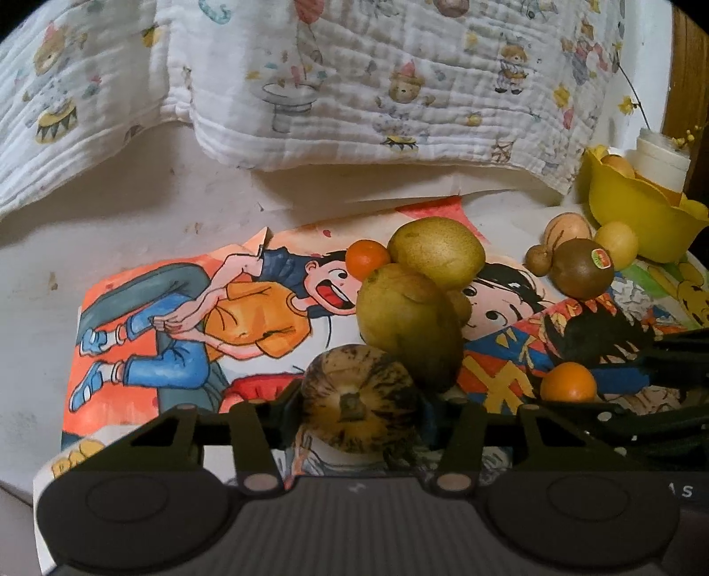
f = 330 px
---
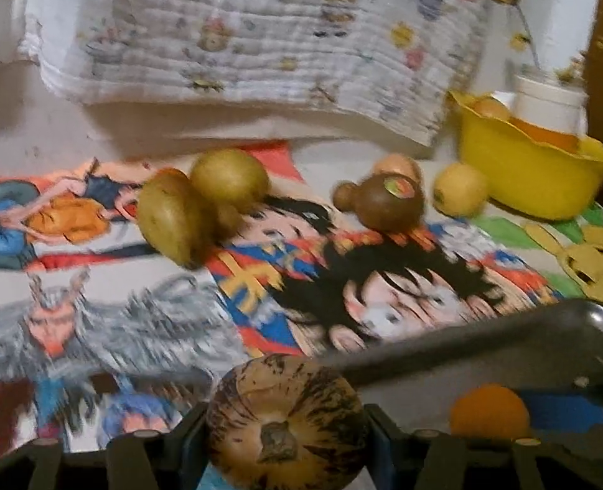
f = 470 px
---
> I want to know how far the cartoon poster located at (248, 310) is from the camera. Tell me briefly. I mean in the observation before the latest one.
Roughly 0.217 m from the viewpoint.
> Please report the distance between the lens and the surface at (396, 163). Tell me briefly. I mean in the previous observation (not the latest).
Roughly 0.235 m from the viewpoint.
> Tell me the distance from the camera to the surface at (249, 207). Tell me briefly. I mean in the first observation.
It's about 0.246 m away.
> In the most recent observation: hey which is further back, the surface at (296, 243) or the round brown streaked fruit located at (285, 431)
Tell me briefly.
the surface at (296, 243)
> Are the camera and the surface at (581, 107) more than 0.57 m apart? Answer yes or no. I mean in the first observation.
no
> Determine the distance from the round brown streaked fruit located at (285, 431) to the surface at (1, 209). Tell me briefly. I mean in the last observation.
0.341 m
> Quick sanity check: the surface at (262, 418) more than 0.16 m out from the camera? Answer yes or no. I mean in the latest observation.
no
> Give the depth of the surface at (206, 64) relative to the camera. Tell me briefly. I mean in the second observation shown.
0.382 m or so.
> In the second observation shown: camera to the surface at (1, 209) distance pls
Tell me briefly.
About 0.332 m.
